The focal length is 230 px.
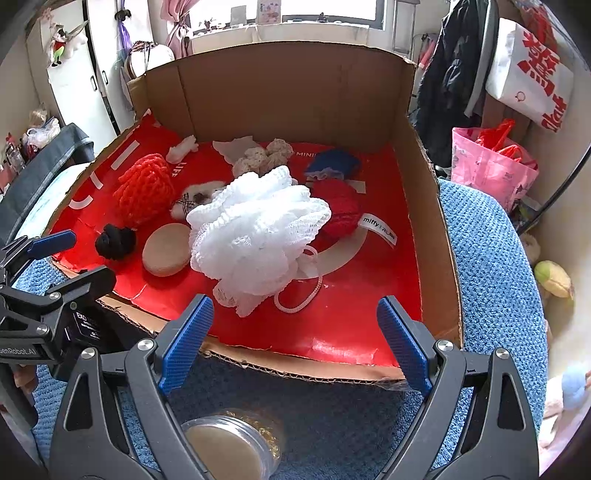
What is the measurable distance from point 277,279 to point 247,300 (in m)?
0.025

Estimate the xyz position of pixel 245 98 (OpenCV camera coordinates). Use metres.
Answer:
(-0.061, -0.175, 0.246)

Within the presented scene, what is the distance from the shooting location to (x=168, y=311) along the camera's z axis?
0.152m

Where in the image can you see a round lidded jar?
(229,447)

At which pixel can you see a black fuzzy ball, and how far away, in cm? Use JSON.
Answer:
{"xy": [115, 242], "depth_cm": 16.7}

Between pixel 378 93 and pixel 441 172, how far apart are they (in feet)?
3.031

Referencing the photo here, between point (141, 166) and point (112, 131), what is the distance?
189.6 centimetres

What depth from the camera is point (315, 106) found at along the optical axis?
0.241 meters

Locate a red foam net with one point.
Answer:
(145, 188)

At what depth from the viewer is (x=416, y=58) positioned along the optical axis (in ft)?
3.334

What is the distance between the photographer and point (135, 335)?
143 millimetres

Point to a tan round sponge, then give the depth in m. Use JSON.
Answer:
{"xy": [166, 253], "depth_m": 0.174}

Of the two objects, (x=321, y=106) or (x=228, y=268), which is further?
(x=321, y=106)

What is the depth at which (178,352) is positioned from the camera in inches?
2.83

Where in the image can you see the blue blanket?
[491,266]

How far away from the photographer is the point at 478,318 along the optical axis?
143 mm

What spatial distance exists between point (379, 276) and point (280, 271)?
9.0 centimetres

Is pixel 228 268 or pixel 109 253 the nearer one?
pixel 228 268

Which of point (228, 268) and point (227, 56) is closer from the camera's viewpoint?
point (228, 268)

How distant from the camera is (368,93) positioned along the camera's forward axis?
0.211 meters

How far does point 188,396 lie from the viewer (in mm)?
121

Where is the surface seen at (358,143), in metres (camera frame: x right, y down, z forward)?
(0.083, -0.119, 0.268)

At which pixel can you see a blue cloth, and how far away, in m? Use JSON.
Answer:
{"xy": [332, 166], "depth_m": 0.225}
